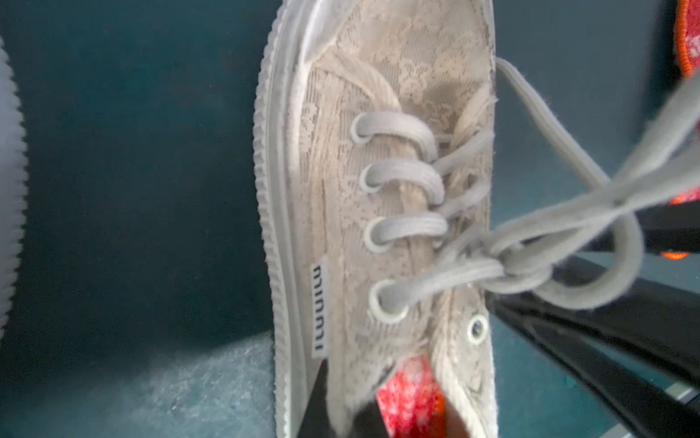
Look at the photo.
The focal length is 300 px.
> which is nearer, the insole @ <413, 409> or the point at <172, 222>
The insole @ <413, 409> is closer.
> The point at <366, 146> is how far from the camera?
Roughly 3.8 in.
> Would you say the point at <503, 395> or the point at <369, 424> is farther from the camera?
The point at <503, 395> is deeper.
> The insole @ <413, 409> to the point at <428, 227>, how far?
Close to 1.7 in.
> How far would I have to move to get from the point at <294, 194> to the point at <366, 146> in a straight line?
1.1 in
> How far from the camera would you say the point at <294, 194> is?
It's about 3.9 in away.
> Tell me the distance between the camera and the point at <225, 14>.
It's roughly 4.8 in from the lens.
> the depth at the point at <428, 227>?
Close to 3.3 in.
